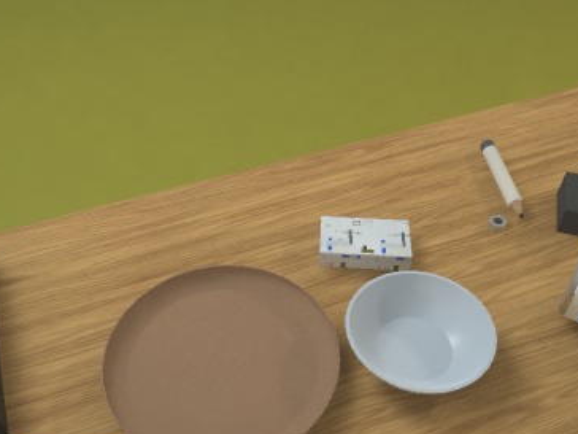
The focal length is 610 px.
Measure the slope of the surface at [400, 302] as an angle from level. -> 42 degrees
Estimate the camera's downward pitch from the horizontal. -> 43 degrees
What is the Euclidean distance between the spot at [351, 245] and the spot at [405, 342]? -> 11.0cm
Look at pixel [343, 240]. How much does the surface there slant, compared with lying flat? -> 0 degrees
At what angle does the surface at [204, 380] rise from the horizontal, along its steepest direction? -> 0 degrees
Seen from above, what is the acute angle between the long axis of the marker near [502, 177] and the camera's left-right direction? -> 86 degrees
